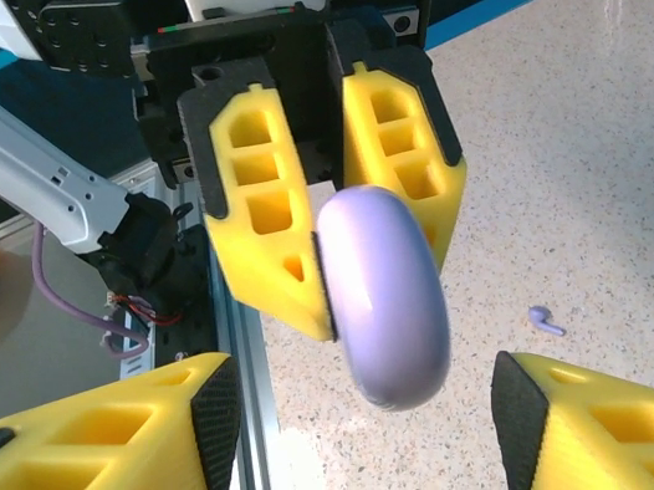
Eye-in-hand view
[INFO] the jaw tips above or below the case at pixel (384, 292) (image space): below
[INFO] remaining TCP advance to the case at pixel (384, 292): 0.7 centimeters
